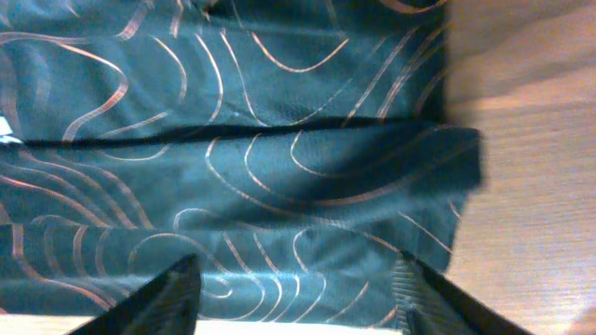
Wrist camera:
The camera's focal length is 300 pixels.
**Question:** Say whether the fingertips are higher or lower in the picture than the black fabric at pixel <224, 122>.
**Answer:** lower

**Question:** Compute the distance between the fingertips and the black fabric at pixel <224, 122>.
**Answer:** 0.081 m

